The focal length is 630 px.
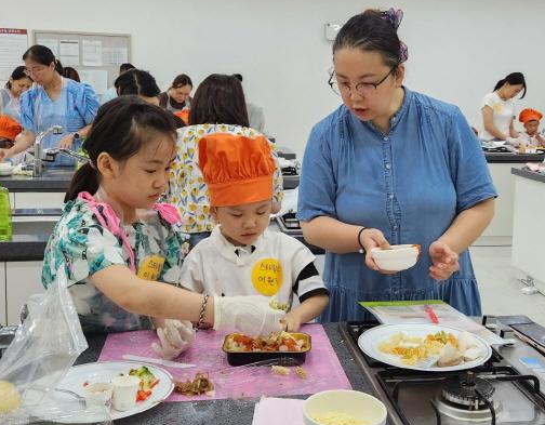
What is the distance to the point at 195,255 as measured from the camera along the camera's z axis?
5.62ft

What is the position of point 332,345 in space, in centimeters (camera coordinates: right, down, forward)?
(13, 29, 140)

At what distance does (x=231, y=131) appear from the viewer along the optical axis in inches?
99.7

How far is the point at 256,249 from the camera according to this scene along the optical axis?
5.62ft

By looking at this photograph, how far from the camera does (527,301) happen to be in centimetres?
439

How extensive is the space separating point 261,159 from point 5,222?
1322 millimetres

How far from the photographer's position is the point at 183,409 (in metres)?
1.11

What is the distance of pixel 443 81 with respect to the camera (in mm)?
8508

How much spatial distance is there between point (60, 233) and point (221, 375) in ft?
1.46

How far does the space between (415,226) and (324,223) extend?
245 millimetres

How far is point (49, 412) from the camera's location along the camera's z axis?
1033 millimetres

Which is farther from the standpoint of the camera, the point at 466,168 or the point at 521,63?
the point at 521,63

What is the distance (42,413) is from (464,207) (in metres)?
1.20

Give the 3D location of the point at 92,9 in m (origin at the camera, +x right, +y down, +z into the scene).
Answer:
(-2.17, -2.44, 7.49)

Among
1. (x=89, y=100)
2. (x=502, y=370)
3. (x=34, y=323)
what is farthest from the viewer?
(x=89, y=100)

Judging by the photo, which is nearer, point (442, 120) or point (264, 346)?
point (264, 346)

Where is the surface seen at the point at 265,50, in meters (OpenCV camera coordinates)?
(-0.09, -2.08, 8.02)

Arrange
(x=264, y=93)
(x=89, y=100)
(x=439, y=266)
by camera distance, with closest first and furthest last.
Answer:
(x=439, y=266), (x=89, y=100), (x=264, y=93)

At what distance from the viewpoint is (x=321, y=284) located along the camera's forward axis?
1.67m

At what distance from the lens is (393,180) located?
169 cm

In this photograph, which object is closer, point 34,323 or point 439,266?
point 34,323

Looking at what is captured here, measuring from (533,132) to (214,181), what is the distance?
6.58 meters

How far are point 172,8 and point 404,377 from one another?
23.7ft
